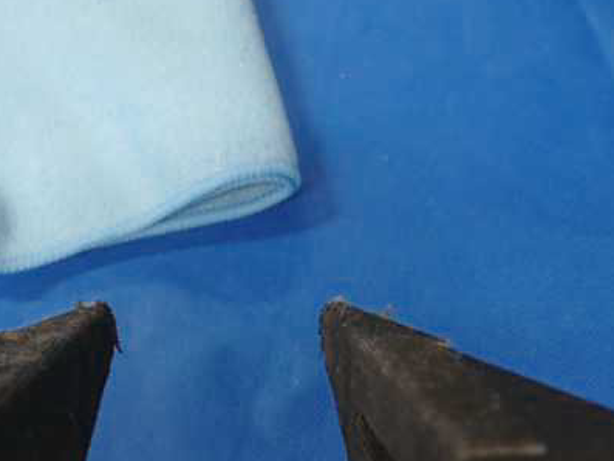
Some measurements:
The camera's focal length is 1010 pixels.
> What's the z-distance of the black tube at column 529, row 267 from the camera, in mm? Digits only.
not in this picture
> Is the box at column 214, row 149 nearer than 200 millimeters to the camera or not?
not visible
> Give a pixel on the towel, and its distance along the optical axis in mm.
column 79, row 84, 373 millimeters
